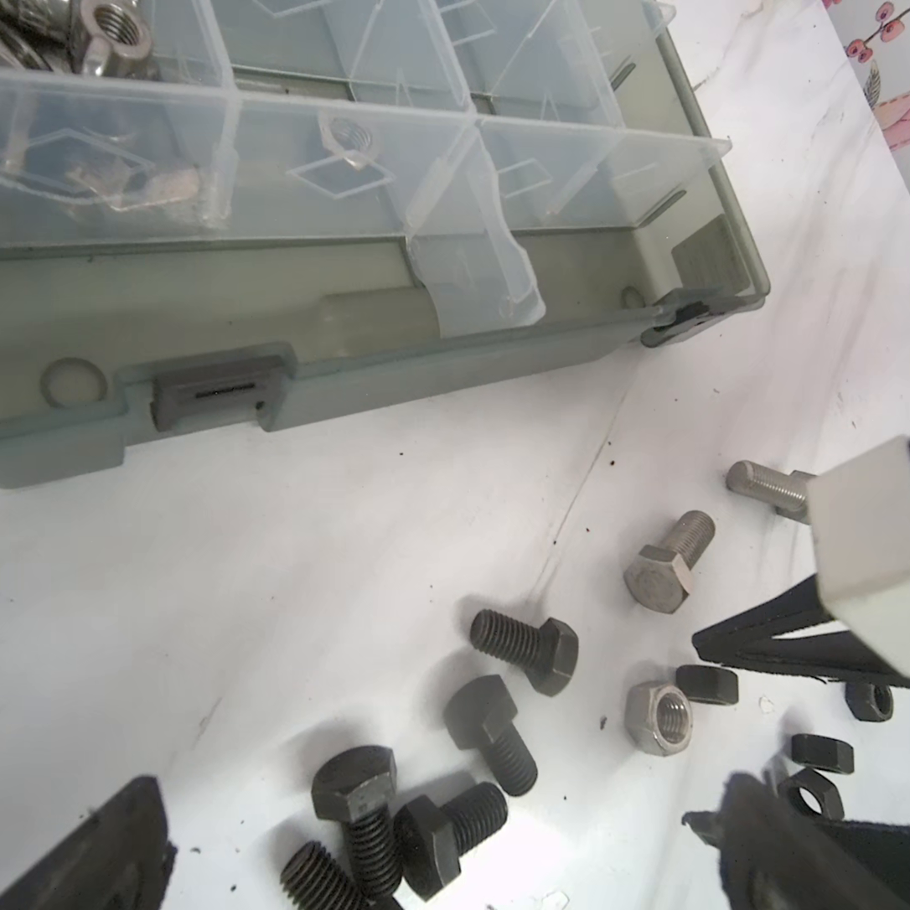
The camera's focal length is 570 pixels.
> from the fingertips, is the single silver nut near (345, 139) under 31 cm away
yes
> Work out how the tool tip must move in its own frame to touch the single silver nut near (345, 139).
left 2.6 cm, up 9.9 cm, forward 12.4 cm
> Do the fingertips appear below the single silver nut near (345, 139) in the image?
yes
